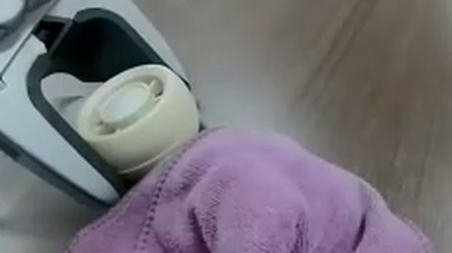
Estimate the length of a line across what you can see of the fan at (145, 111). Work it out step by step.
Real size ≈ 6.2 cm
Edges: (94, 148), (185, 83)
Apparent size = sqrt((185 - 94)^2 + (148 - 83)^2) = 112 px
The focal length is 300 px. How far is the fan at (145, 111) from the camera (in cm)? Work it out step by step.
Distance from the camera = focal length * real size / apparent size = 300 * 6.2 / 112 = 16.6 cm
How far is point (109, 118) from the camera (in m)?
0.153
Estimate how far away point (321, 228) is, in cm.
11.0
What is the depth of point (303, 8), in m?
0.287
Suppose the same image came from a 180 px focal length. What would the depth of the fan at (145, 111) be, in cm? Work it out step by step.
Distance from the camera = focal length * real size / apparent size = 180 * 6.2 / 112 = 10.0 cm
